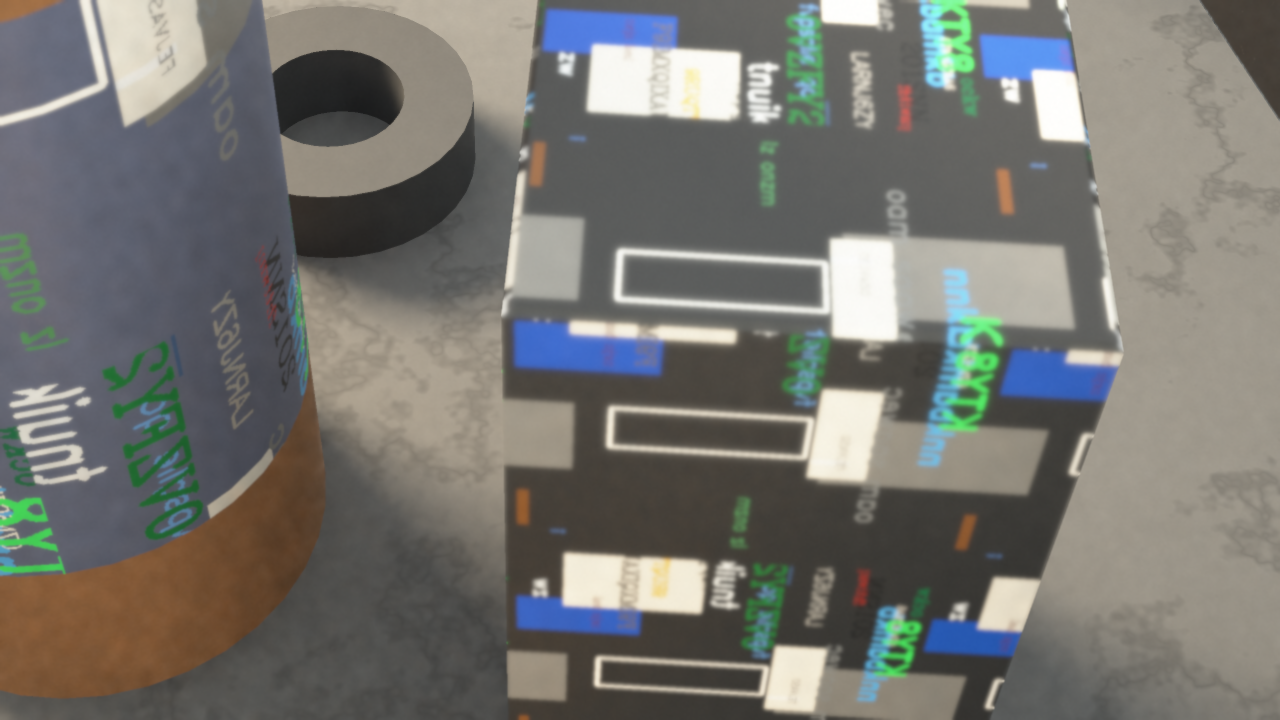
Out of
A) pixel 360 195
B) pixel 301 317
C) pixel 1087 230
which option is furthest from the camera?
pixel 360 195

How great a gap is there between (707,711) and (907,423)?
0.218 feet

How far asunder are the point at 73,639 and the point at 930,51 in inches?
7.57

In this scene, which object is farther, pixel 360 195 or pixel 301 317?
pixel 360 195

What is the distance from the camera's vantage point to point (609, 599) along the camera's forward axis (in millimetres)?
239

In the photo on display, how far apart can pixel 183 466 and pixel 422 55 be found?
154mm

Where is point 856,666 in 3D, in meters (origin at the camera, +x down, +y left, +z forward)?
(0.040, -0.028, 0.249)

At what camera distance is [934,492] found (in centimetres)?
21.9

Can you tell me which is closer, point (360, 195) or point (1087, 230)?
point (1087, 230)

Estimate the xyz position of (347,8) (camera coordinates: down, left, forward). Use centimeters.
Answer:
(-8.2, 6.8, 45.0)

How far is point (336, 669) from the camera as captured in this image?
358mm

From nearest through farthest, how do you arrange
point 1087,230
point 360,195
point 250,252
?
point 1087,230, point 250,252, point 360,195

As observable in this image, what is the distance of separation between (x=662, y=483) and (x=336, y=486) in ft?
0.58

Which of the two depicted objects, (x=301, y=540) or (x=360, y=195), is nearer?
(x=301, y=540)

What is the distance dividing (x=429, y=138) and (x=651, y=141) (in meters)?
0.21

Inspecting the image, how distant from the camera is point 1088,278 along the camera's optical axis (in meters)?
0.20

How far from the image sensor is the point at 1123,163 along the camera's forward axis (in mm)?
455

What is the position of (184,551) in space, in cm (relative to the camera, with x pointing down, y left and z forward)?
(3.3, 7.8, 33.1)

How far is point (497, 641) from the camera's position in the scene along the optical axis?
36.3 centimetres

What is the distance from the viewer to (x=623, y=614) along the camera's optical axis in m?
0.24

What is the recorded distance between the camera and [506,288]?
0.20m

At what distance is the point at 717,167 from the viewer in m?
0.21

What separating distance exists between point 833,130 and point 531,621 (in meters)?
0.07
